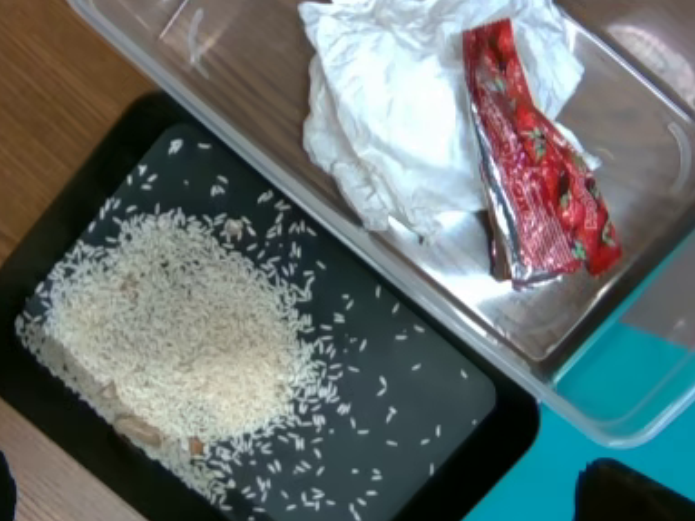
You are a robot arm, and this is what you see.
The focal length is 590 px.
depth of the surface at x=280, y=491
A) 34.8 centimetres B) 52.4 centimetres
A) 34.8 centimetres
What is the direct line distance between the surface at x=280, y=491 and the surface at x=4, y=501?
A) 15.2 centimetres B) 8.2 centimetres C) 4.5 centimetres D) 27.9 centimetres
D) 27.9 centimetres
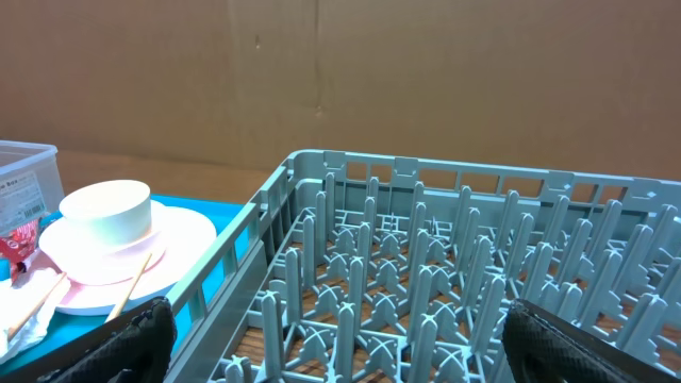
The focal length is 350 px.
depth of the surface at x=561, y=366
A) 3.7 centimetres B) 7.2 centimetres
B) 7.2 centimetres
What is the direct line distance between the surface at x=261, y=231 and the surface at x=552, y=78?
A) 31.7 centimetres B) 47.5 centimetres
B) 47.5 centimetres
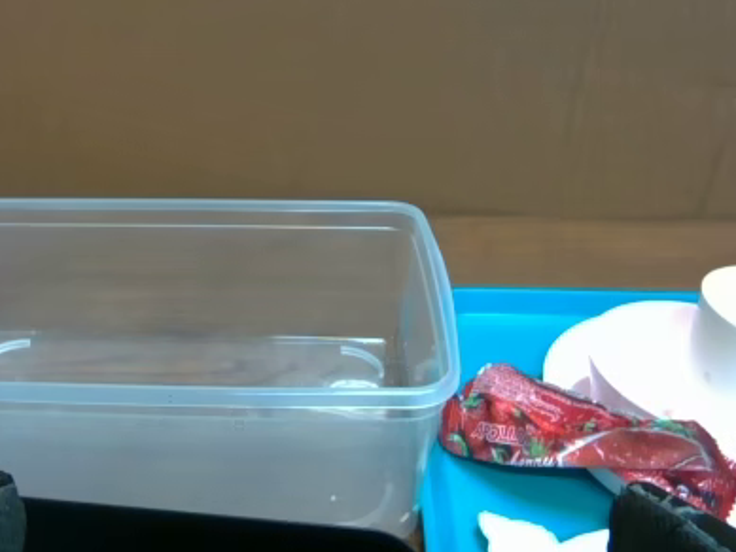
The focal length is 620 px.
depth of the surface at x=572, y=386
A) 33.9 centimetres B) 8.3 centimetres C) 13.3 centimetres D) 21.2 centimetres
A) 33.9 centimetres
What is the direct line distance between the surface at x=29, y=280 and the surface at x=572, y=386?
A) 18.5 centimetres B) 34.5 centimetres C) 9.9 centimetres D) 5.3 centimetres
B) 34.5 centimetres
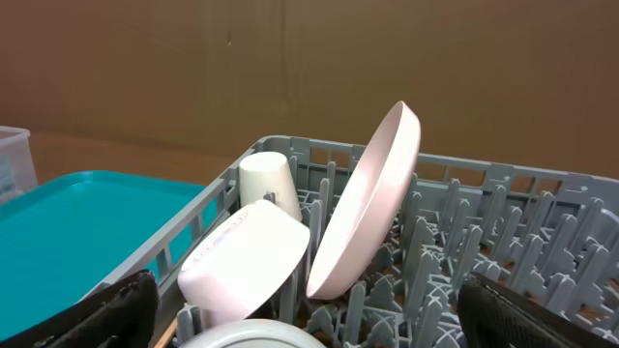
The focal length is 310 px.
depth of the surface at x=463, y=129
A) 54.1 centimetres B) 26.7 centimetres
A) 54.1 centimetres
What is the direct line distance between the surface at x=111, y=215 and the surface at x=132, y=123?
A) 17.6 centimetres B) 30.8 centimetres
B) 30.8 centimetres
